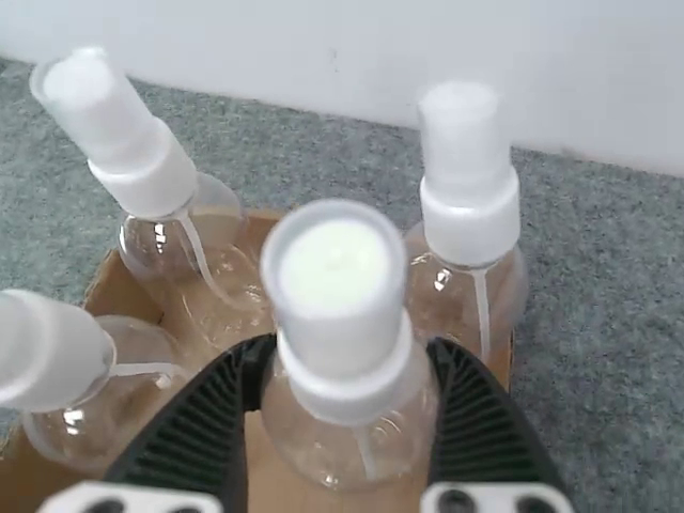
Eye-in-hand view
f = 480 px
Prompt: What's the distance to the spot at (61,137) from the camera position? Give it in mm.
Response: 323 mm

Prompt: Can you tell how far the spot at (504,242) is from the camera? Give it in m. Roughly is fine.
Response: 0.13 m

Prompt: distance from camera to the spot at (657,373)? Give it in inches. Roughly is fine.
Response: 9 in

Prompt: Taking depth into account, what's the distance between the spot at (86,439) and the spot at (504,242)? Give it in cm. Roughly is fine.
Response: 12 cm

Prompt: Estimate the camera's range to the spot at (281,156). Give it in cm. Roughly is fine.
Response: 30 cm

